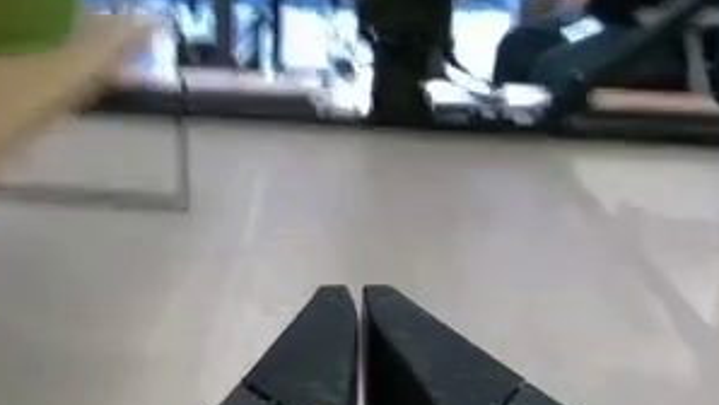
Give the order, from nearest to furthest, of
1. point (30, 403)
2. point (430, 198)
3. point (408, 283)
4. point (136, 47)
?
point (30, 403) → point (136, 47) → point (408, 283) → point (430, 198)

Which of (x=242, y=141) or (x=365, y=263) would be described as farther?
(x=242, y=141)

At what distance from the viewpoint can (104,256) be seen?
52.1 cm

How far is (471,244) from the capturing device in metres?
0.574

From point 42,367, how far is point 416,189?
343mm

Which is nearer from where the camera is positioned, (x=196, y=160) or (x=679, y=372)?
(x=679, y=372)

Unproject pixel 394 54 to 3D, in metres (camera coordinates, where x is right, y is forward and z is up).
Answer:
(0.032, 0.758, 0.143)

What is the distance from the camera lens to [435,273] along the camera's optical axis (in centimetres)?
52.9

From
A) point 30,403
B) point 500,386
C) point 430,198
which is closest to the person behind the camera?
point 500,386

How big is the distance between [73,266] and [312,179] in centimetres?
22.6

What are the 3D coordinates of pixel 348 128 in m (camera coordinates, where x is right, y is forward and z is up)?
(-0.013, 0.789, 0.074)

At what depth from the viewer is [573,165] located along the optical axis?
729mm

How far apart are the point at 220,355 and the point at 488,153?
1.284ft

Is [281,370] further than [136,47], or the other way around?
[136,47]

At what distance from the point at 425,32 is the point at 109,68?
15.72 inches

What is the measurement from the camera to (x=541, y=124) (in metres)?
0.783

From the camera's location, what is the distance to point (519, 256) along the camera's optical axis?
1.833ft

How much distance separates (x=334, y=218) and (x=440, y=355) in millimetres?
515

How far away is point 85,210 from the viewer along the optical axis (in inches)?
23.08

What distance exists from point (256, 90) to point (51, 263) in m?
0.380

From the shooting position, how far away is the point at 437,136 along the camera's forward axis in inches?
30.69

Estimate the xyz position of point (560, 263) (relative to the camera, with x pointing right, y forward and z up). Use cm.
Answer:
(13.7, 55.5, -4.2)

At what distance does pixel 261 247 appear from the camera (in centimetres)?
55.0
